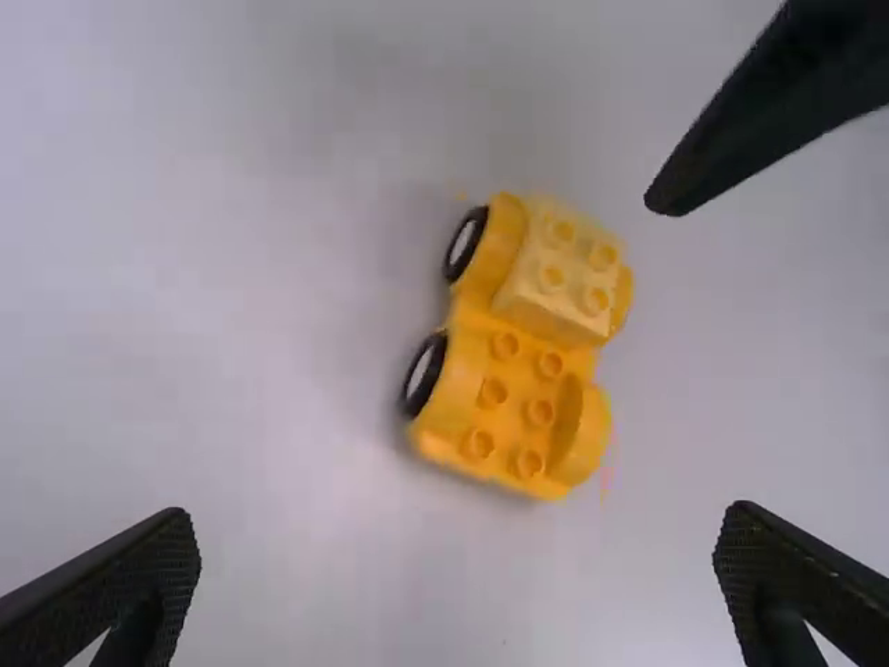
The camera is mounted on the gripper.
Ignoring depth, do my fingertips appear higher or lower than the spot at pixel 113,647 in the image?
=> Higher.
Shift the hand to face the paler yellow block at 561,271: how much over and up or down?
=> Right 1.2 inches; up 0.8 inches.
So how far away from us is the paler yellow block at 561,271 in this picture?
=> 6.1 inches.
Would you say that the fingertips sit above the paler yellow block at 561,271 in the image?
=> No.
